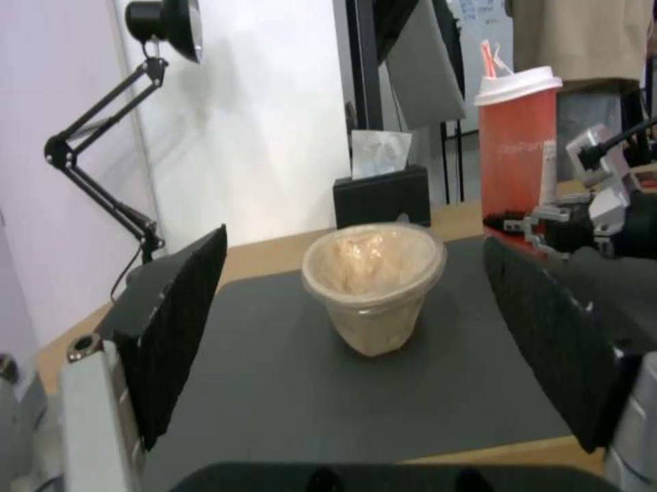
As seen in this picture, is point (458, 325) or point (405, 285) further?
point (458, 325)

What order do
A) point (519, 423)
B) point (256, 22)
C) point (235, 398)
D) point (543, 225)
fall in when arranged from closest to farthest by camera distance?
point (519, 423)
point (235, 398)
point (543, 225)
point (256, 22)

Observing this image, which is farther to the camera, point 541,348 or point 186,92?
point 186,92

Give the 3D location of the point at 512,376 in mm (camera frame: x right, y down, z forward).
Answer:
(155, 80, 276)

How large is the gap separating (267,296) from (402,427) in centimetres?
31.0

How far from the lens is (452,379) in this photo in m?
0.29

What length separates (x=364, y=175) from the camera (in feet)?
2.36

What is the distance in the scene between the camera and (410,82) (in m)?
1.85

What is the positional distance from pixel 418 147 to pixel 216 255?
284.2 centimetres

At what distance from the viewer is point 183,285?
0.330 feet

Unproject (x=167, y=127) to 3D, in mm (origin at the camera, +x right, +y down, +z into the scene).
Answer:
(-402, -232, 836)

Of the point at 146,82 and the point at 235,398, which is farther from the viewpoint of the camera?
the point at 146,82

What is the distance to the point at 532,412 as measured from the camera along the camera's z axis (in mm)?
244

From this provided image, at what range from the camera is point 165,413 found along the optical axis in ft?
0.30

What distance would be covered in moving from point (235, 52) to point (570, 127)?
1.08m

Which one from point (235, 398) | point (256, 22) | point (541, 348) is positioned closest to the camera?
point (541, 348)

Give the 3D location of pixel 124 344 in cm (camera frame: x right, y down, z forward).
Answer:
(-4.9, 1.7, 8.1)

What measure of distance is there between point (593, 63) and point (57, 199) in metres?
1.58

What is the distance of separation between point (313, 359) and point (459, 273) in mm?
234

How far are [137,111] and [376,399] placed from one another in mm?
820

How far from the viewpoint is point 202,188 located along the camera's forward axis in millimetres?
857

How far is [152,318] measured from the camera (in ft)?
0.28

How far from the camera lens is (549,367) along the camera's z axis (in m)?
0.10
